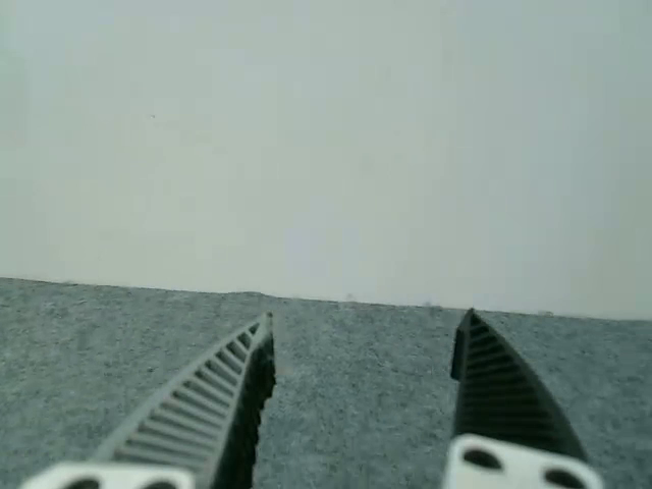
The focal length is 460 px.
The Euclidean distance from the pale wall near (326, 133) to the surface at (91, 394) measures 11 in.
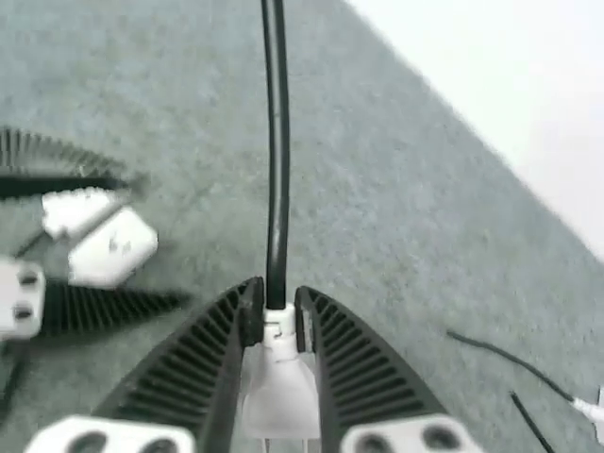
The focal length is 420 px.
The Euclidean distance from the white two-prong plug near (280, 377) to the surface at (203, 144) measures 10 in.
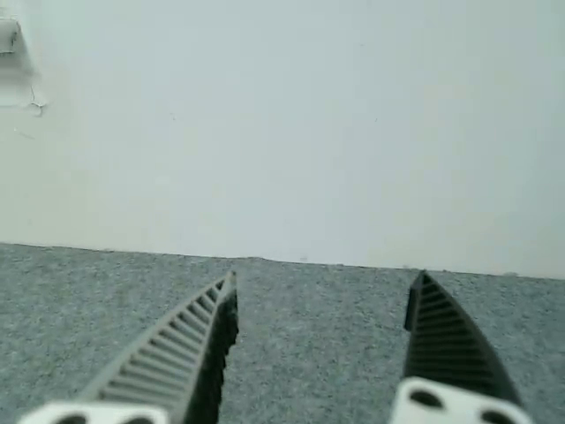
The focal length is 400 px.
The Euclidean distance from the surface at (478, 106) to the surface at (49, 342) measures 18 in.
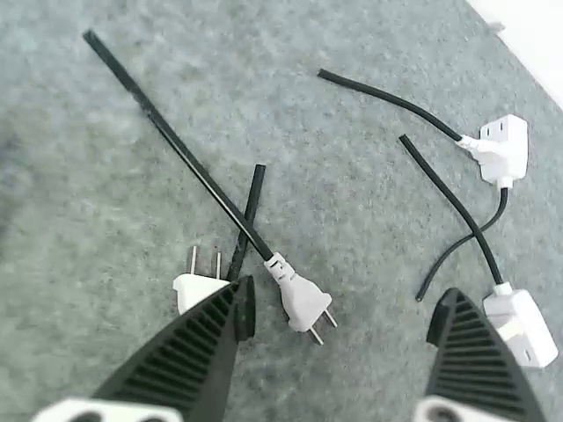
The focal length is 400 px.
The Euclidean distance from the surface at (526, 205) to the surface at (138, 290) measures 13 in.
